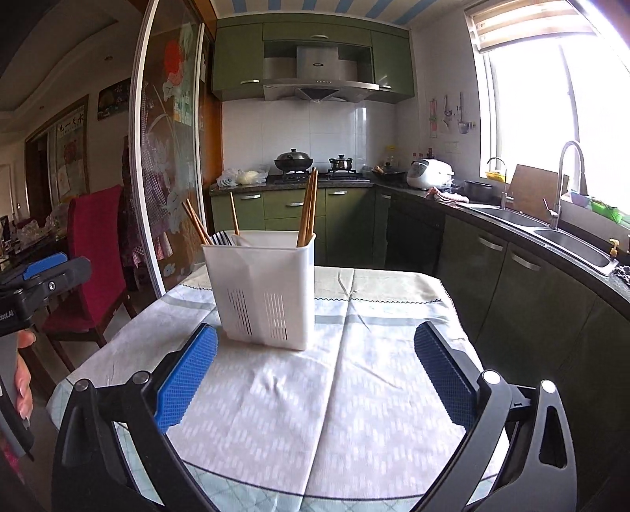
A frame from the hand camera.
Of the point at (288,283) and the point at (192,125), which sits deeper in the scene?
A. the point at (192,125)
B. the point at (288,283)
Answer: A
Of the point at (202,351) and the tablecloth at (354,378), which sits deeper in the scene?
A. the point at (202,351)
B. the tablecloth at (354,378)
Answer: B
Of the point at (287,311) and the point at (401,249), which sits deeper in the scene?
A. the point at (401,249)
B. the point at (287,311)
Answer: A
Of the point at (283,151) and the point at (424,267), which sits deeper in the scene?
A. the point at (283,151)
B. the point at (424,267)
Answer: A
